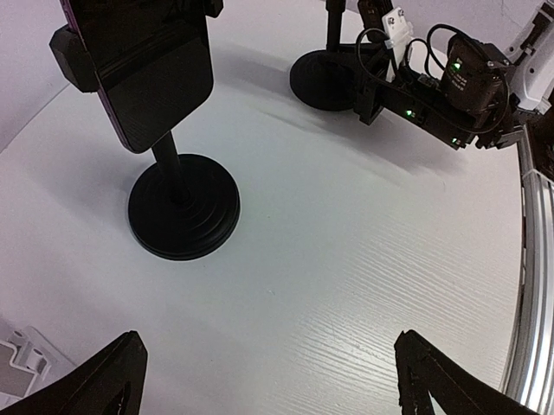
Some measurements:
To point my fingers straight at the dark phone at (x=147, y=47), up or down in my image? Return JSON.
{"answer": "up"}
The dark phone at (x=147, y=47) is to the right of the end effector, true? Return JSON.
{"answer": false}
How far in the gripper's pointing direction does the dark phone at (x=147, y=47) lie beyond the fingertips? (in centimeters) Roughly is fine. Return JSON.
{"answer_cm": 7}
